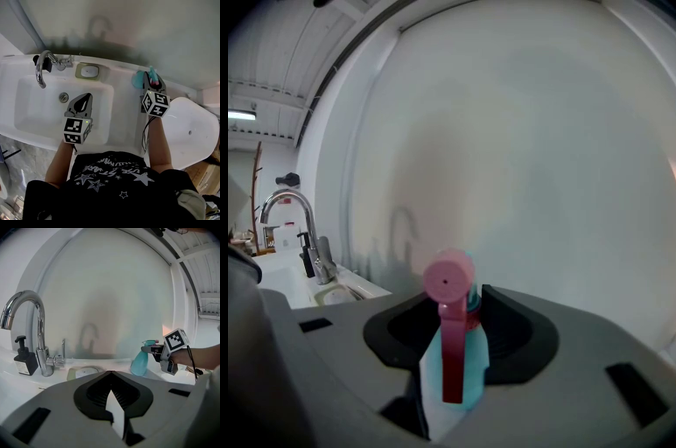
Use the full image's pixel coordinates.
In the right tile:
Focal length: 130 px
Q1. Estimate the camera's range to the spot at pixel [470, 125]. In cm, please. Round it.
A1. Around 28 cm.

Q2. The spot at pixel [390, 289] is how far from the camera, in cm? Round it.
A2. Around 44 cm.

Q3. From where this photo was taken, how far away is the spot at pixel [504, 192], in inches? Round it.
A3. Around 10 in.

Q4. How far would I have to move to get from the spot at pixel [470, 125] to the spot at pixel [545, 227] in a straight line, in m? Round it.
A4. Around 0.30 m.

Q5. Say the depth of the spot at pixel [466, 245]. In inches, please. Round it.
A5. Around 12 in.

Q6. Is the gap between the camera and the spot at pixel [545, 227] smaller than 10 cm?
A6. Nope.

